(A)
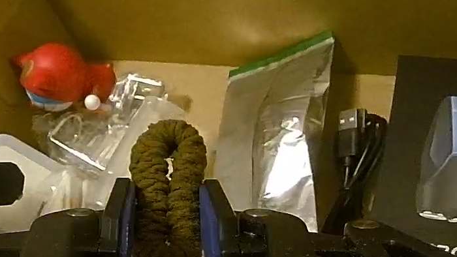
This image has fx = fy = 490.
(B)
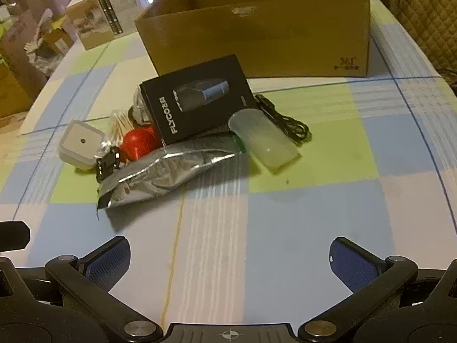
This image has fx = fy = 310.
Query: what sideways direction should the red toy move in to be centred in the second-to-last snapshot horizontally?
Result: right
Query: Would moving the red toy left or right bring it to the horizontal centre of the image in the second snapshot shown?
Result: right
